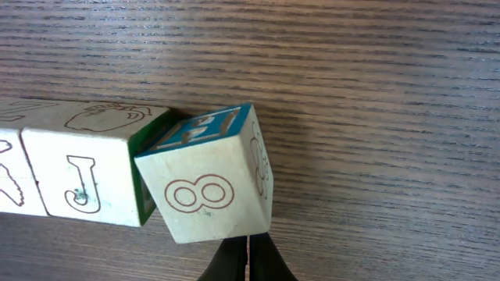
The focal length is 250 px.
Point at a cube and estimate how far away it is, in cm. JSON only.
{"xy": [205, 168], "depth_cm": 6.5}
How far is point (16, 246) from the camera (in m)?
0.132
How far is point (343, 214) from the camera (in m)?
0.101
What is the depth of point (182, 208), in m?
0.071
